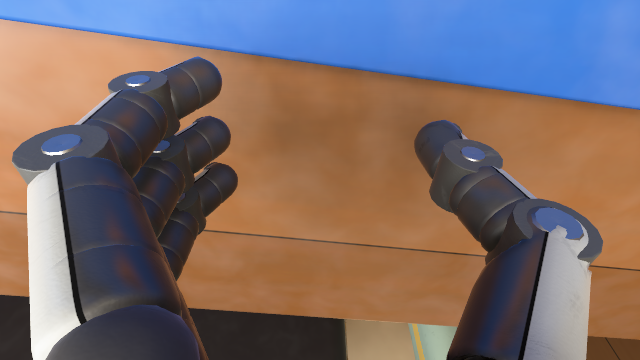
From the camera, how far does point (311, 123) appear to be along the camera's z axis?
0.18 metres

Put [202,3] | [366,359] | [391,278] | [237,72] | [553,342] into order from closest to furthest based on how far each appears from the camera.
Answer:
1. [553,342]
2. [202,3]
3. [237,72]
4. [391,278]
5. [366,359]

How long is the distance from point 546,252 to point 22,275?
35.6cm

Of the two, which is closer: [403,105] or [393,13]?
[393,13]

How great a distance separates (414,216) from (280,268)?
112 millimetres

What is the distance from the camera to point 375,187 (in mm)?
206

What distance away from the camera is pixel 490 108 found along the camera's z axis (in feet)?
0.56

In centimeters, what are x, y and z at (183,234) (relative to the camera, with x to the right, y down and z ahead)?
(-4.8, 1.9, 11.6)

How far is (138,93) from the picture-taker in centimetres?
9.0

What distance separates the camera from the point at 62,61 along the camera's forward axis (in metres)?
0.15

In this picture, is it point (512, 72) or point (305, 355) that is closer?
point (512, 72)

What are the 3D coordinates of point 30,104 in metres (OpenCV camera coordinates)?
(-0.148, -0.039, 0.169)

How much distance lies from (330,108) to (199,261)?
0.16 m

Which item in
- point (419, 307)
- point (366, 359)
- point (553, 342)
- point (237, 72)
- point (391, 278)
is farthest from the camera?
point (366, 359)

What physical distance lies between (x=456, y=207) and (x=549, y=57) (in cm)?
9.2

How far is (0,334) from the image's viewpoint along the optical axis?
0.51m

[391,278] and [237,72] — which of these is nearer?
[237,72]

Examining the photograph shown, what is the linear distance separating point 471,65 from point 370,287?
0.642 feet

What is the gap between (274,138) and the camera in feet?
0.60

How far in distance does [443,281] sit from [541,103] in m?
0.16

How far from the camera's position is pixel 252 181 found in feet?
0.67

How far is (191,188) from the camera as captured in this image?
130mm

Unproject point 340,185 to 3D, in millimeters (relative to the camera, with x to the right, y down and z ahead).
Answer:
(13, 3, 205)
